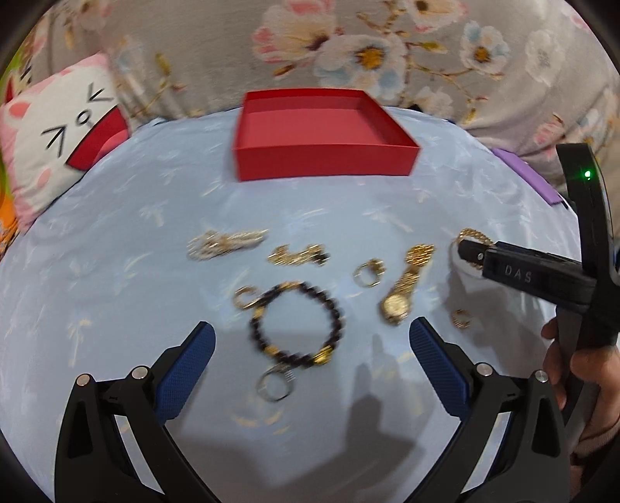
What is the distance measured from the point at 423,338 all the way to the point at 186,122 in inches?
21.92

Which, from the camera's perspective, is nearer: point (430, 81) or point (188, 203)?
point (188, 203)

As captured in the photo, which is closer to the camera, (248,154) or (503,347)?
(503,347)

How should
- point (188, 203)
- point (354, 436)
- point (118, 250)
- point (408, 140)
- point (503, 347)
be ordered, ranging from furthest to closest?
point (408, 140) → point (188, 203) → point (118, 250) → point (503, 347) → point (354, 436)

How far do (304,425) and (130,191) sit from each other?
35.5cm

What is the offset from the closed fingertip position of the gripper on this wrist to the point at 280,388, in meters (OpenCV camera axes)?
(-0.018, 0.049, -0.003)

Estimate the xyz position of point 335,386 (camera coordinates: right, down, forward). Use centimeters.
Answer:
(1.6, 8.4, 12.9)

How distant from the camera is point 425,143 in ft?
1.29

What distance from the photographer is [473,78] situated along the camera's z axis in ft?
1.27

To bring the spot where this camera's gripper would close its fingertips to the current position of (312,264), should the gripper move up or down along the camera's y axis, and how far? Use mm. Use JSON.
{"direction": "up", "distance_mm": 24}

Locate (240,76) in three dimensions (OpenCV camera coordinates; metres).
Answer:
(-0.160, -0.404, 0.422)

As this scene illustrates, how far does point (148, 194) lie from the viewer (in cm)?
26.1

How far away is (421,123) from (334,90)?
0.674 feet

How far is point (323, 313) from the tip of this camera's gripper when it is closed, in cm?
3.7

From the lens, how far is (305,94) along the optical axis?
400 millimetres

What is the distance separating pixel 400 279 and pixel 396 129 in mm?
261

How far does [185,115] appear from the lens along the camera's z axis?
1.557 feet

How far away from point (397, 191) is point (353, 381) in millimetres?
235

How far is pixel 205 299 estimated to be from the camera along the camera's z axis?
0.17 metres

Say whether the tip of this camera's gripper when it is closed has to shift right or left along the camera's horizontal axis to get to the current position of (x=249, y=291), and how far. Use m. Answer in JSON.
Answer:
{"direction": "left", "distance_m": 0.045}

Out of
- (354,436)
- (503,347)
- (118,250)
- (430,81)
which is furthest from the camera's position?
(430,81)

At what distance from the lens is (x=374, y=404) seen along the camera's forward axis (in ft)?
0.40

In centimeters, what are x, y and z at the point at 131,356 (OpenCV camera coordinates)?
(-13.0, 7.7, 12.5)

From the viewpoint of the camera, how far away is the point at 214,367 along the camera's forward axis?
132 millimetres

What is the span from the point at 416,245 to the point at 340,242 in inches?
3.02

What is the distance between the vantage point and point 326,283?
0.18 metres
